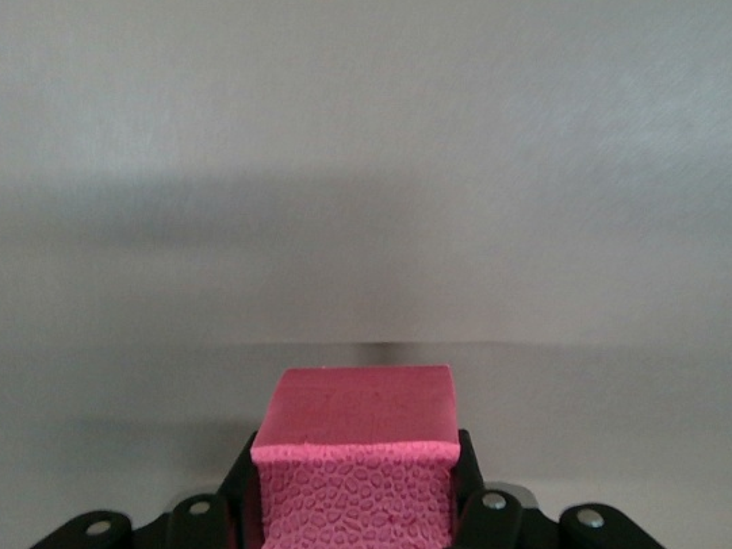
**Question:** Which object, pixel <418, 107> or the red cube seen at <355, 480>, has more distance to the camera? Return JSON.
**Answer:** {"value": "pixel <418, 107>"}

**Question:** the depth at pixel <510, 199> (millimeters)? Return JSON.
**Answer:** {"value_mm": 208}

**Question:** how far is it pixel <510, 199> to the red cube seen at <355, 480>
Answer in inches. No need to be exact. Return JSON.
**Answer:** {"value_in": 5}

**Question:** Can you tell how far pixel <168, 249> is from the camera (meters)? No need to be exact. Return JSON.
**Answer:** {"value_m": 0.23}

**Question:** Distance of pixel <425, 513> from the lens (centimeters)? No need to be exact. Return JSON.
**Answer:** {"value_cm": 14}

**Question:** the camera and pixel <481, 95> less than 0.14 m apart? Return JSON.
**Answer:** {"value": false}

